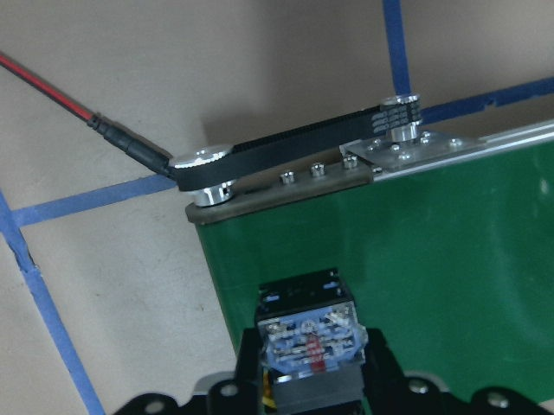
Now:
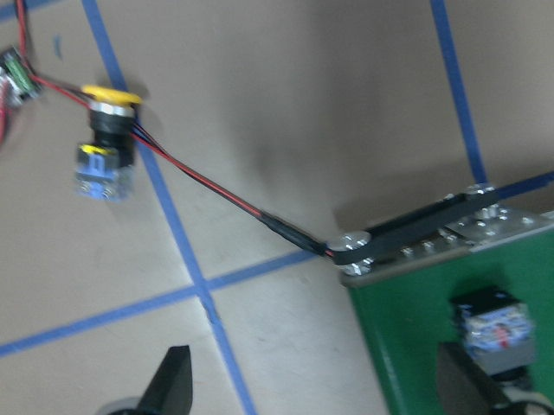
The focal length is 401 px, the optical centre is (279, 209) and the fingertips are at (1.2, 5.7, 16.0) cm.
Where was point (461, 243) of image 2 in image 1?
[363, 168]
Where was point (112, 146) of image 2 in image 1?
out of view
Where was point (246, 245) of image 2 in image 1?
[74, 164]
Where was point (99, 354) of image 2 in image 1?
out of view
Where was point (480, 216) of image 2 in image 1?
[396, 138]
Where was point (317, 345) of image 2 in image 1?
[176, 302]
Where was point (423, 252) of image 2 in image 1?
[310, 178]
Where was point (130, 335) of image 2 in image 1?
out of view
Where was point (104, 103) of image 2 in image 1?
out of view
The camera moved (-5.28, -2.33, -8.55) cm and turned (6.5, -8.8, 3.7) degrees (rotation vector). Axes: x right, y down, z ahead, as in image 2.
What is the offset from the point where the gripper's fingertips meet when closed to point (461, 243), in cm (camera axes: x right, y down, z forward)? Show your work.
Same point in image 1: (363, 168)
Lens distortion: small
Without the rotation = (363, 168) rotated by (-6.5, 8.8, -3.7) degrees = (428, 205)
Parallax in y = 205 - 243 = -38 px
Pixels from centre = 205 - 209 = -4 px
Depth = (focal length * move down - pixels from centre * move ahead) / parallax = (401 * (-2.33) - (-4) * (-8.55)) / (-38) = (-934.33 - 34.2) / (-38) = -968.53 / (-38) = 25.5 cm
Right of the camera = (x - centre x) * depth / focal length = (461 - 279) * 25.5 / 401 = 11.6 cm
Down from the camera = (y - centre y) * depth / focal length = (243 - 209) * 25.5 / 401 = 2.2 cm
Offset = (right, down, depth) - fingertips = (11.6, 2.2, 25.5) - (1.2, 5.7, 16.0) = (10.4, -3.5, 9.5) cm
Between the fingers? no
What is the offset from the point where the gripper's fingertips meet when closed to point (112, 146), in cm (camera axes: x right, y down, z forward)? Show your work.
Same point in image 1: out of view, so can't triangulate
Depth ~ 28.0 cm
Right of the camera = (x - centre x) * depth / focal length = (112 - 279) * 28.0 / 401 = -11.7 cm
Down from the camera = (y - centre y) * depth / focal length = (146 - 209) * 28.0 / 401 = -4.4 cm
Offset = (right, down, depth) - fingertips = (-11.7, -4.4, 28.0) - (1.2, 5.7, 16.0) = (-12.9, -10.1, 12.0) cm
Between the fingers? no
